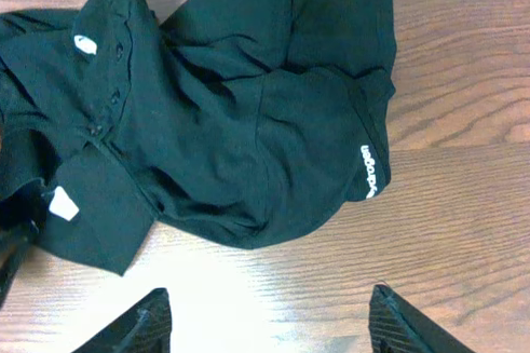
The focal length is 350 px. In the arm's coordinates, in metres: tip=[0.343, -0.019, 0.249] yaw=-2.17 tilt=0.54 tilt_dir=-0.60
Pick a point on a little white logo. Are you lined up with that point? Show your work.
Little white logo: at (370, 162)
Going straight down, the gripper lands at: (269, 248)
Offset right in the image ≈ 0.095 m
Offset up in the image ≈ 0.083 m
Image right, in the arm's axes = (cos(yaw), sin(yaw)) = (cos(-2.17), sin(-2.17)) = (-0.564, -0.826)
Image up, in the arm's axes = (-sin(yaw), cos(yaw)) = (0.826, -0.564)
Move = offset right · image right + offset up · image up = 0.095 · (-0.564, -0.826) + 0.083 · (0.826, -0.564) = (0.015, -0.125) m
Target = tip + move = (0.343, -0.019) + (0.015, -0.125) = (0.358, -0.144) m
Length of the move = √(0.015² + (-0.125)²) = 0.126 m
Lined up (within 0.02 m)? 0.126 ≥ 0.02, so no
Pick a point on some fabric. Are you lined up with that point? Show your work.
Fabric: at (198, 121)
Going straight down, the gripper lands at: (269, 248)
Offset right in the image ≈ -0.066 m
Offset up in the image ≈ 0.117 m
Image right, in the arm's axes = (cos(yaw), sin(yaw)) = (cos(-2.17), sin(-2.17)) = (-0.564, -0.826)
Image up, in the arm's axes = (-sin(yaw), cos(yaw)) = (0.826, -0.564)
Move = offset right · image right + offset up · image up = -0.066 · (-0.564, -0.826) + 0.117 · (0.826, -0.564) = (0.134, -0.011) m
Target = tip + move = (0.343, -0.019) + (0.134, -0.011) = (0.477, -0.030) m
Length of the move = √(0.134² + (-0.011)²) = 0.134 m
Lined up (within 0.02 m)? 0.134 ≥ 0.02, so no
